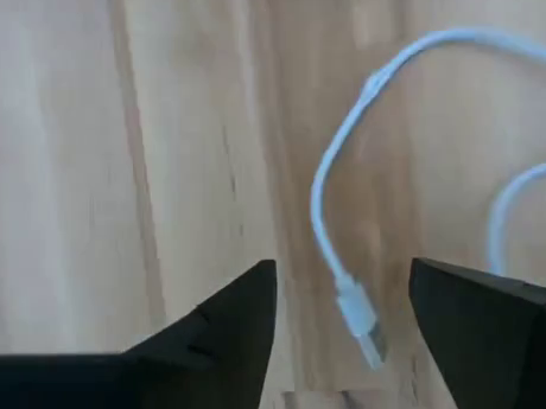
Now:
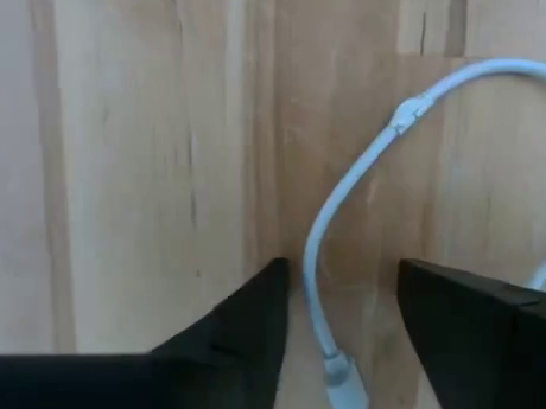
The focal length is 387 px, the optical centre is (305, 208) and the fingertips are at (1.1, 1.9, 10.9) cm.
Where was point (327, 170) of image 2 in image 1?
[322, 140]
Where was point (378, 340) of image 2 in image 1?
[387, 270]
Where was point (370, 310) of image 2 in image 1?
[376, 244]
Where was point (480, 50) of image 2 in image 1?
[418, 30]
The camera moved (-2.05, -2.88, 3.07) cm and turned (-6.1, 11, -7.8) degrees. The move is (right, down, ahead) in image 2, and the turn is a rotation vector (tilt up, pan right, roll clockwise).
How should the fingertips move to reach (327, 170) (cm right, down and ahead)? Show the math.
In image 1: (322, 140)
Lens distortion: small
Without the rotation = (322, 140) rotated by (6.1, -11, 7.8) degrees = (259, 94)
Parallax in y = 94 − 170 = -76 px
Pixels from centre = 94 − 208 = -114 px
Depth = (focal length × move down − pixels from centre × move ahead) ÷ parallax = (387 × (-2.88) − (-114) × 3.07) ÷ (-76) = (-1114.56 − (-349.98)) ÷ (-76) = -764.58 ÷ (-76) = 10.1 cm
Right of the camera = (x − centre x) × depth ÷ focal length = (327 − 305) × 10.1 ÷ 387 = 0.6 cm
Down from the camera = (y − centre y) × depth ÷ focal length = (170 − 208) × 10.1 ÷ 387 = -1.0 cm
From the fingertips = (right, down, depth) − fingertips = (0.6, -1.0, 10.1) − (1.1, 1.9, 10.9) = (-0.5, -2.9, -0.8) cm
Would closing now pinch that exact spot? no
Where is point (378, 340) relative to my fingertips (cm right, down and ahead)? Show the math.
In image 1: (387, 270)
Lens distortion: small
Without the rotation = (387, 270) rotated by (6.1, -11, 7.8) degrees = (305, 233)
Parallax in y = 233 − 340 = -107 px
Pixels from centre = 233 − 208 = 25 px
Depth = (focal length × move down − pixels from centre × move ahead) ÷ parallax = (387 × (-2.88) − 25 × 3.07) ÷ (-107) = (-1114.56 − 76.75) ÷ (-107) = -1191.31 ÷ (-107) = 11.1 cm
Right of the camera = (x − centre x) × depth ÷ focal length = (378 − 305) × 11.1 ÷ 387 = 2.1 cm
Down from the camera = (y − centre y) × depth ÷ focal length = (340 − 208) × 11.1 ÷ 387 = 3.8 cm
From the fingertips = (right, down, depth) − fingertips = (2.1, 3.8, 11.1) − (1.1, 1.9, 10.9) = (1.0, 1.9, 0.2) cm
Would closing now pinch that exact spot? no
